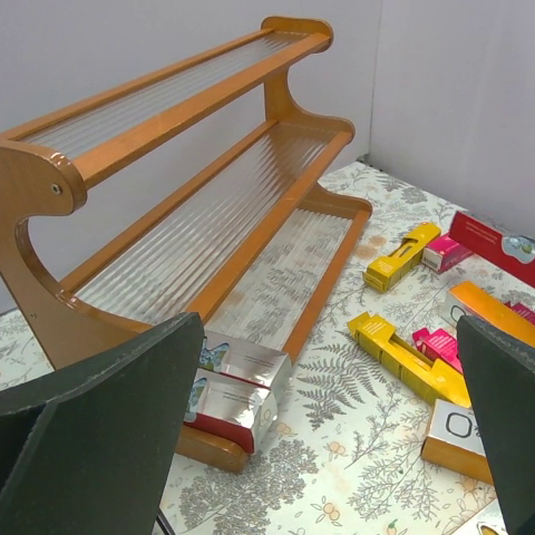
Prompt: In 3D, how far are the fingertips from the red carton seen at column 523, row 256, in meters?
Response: around 0.430 meters

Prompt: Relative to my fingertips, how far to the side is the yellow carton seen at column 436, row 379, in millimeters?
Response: 113 millimeters to the right

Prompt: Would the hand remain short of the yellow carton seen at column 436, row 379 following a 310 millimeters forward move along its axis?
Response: no

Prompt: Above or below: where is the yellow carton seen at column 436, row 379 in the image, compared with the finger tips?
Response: below

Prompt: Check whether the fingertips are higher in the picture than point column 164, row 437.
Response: yes

